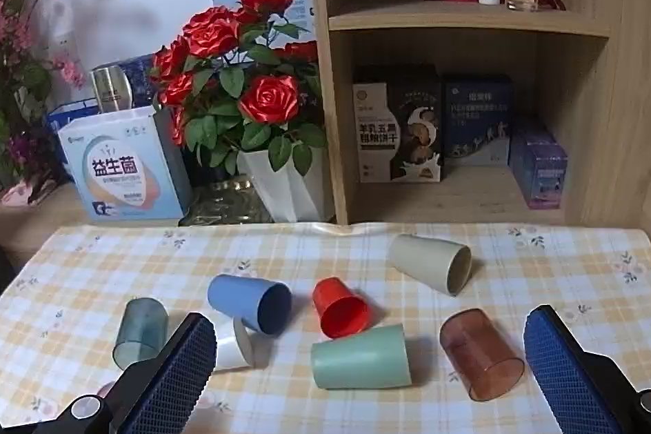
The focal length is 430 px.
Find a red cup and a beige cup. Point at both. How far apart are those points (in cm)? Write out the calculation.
Red cup: pixel (344, 315), depth: about 53.5 cm
Beige cup: pixel (436, 263), depth: about 56.5 cm
Gap across the image: about 13.7 cm
Depth gap = 56.5 - 53.5 = 3.0 cm
Straight-line distance = sqrt(gap across the image^2 + depth gap^2) = sqrt(13.7^2 + 3.0^2) = 14.0 cm
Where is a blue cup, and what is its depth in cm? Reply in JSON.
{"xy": [260, 303], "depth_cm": 50.4}
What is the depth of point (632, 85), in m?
0.548
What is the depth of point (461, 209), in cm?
81.9
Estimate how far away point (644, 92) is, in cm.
55.1
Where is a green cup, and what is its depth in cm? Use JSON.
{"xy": [371, 359], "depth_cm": 43.4}
